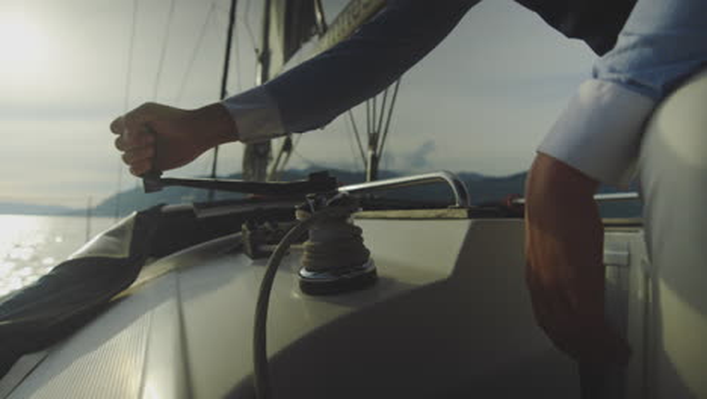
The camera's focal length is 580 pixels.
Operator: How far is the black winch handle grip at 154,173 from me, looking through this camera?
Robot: Its depth is about 0.912 meters.
